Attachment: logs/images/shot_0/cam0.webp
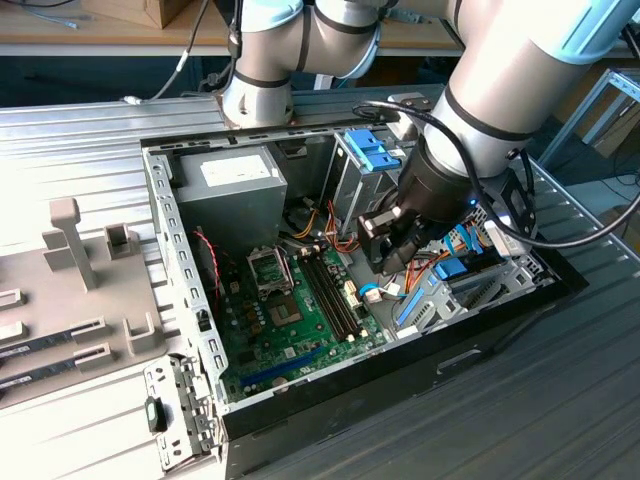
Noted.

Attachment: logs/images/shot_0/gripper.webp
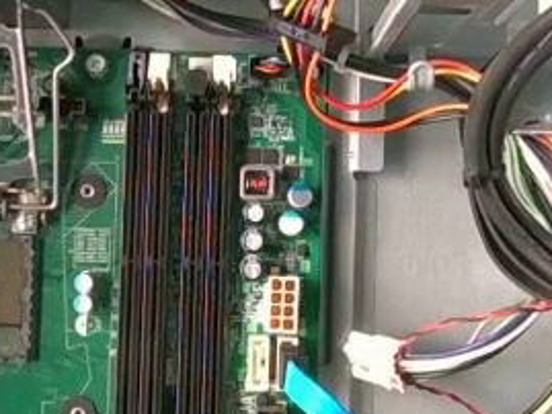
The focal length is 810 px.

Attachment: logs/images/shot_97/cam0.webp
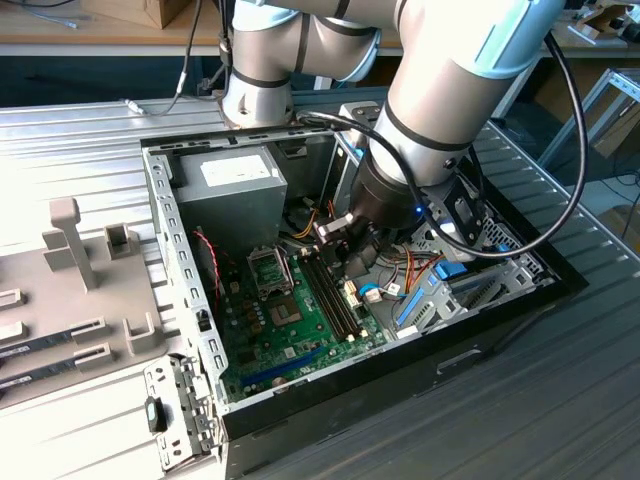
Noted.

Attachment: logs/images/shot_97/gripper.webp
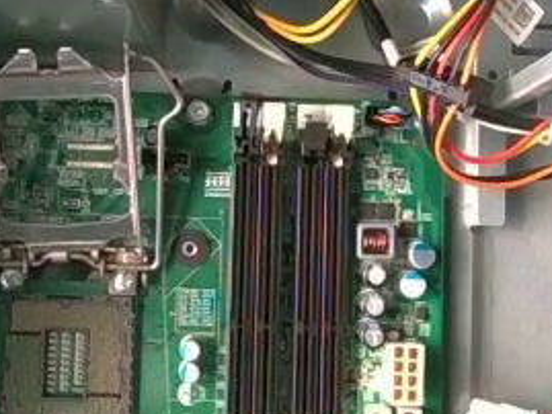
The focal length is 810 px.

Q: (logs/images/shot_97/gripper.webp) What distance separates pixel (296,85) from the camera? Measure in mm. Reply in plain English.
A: The range from the camera to pixel (296,85) is 272 millimeters.
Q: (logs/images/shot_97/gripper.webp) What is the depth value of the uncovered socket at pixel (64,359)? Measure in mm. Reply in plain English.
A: The uncovered socket at pixel (64,359) sits 252 millimeters from the camera.
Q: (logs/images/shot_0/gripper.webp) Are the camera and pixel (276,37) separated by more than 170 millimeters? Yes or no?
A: Yes.
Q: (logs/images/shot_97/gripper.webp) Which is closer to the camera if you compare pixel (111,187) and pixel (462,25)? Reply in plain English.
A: Between pixel (111,187) and pixel (462,25), the one closer to the camera is pixel (462,25).
